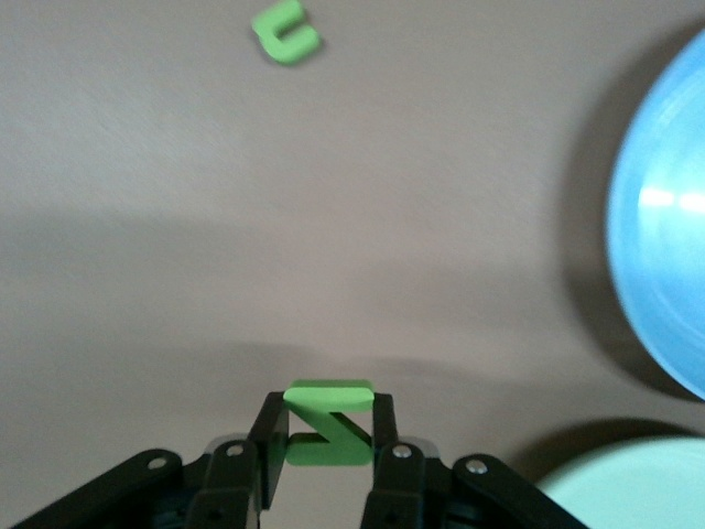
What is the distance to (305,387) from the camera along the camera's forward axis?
0.148 m

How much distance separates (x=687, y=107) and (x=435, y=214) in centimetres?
12.4

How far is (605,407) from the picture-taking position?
0.223m

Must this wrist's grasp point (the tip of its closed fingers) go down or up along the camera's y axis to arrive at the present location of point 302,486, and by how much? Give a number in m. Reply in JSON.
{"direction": "down", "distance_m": 0.054}

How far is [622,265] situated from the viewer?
202mm

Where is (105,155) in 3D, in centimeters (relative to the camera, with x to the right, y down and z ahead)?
(-12.2, -5.5, 20.6)

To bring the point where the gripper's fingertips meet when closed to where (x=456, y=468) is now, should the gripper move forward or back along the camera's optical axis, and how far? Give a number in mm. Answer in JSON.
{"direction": "back", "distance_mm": 54}

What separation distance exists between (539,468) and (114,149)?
27.3 centimetres

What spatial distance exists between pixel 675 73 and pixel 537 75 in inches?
2.28

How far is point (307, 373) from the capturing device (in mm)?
220

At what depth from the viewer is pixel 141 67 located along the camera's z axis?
201mm

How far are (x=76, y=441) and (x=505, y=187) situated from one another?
10.13 inches

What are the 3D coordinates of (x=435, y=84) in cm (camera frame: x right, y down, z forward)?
(3.8, -8.8, 20.2)

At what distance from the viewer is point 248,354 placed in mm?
218

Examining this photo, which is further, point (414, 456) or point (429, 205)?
point (429, 205)

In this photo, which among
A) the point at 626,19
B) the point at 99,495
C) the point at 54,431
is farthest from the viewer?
the point at 54,431

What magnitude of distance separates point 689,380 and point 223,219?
23.6 centimetres

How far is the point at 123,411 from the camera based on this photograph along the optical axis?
22.2cm

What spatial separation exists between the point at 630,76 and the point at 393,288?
0.152m

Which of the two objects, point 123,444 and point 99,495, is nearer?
point 99,495

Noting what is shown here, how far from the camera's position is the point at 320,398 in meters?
0.147

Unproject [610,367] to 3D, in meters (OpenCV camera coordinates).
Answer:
(0.133, 0.051, 0.220)

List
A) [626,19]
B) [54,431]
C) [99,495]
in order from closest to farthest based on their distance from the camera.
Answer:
1. [99,495]
2. [626,19]
3. [54,431]

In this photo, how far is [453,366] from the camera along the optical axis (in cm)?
22.0

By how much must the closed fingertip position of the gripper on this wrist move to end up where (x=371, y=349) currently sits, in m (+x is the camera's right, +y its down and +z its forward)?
(0.018, -0.021, 0.054)

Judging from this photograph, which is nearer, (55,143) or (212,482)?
(212,482)

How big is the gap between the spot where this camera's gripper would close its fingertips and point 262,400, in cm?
6.9
